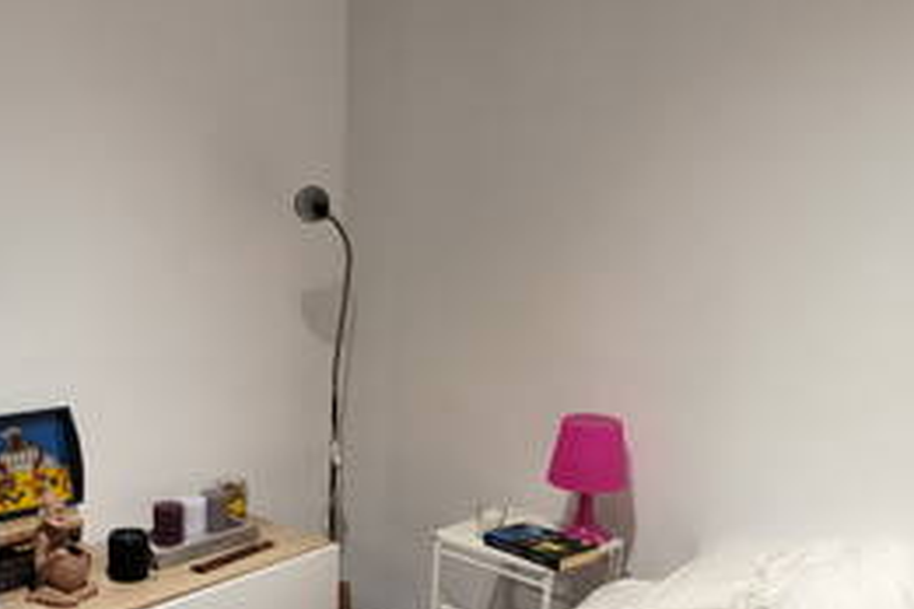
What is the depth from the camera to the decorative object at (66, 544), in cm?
244.0
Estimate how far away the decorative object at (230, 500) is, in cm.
293.9
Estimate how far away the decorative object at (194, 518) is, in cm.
282.9
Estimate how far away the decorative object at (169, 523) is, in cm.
277.9
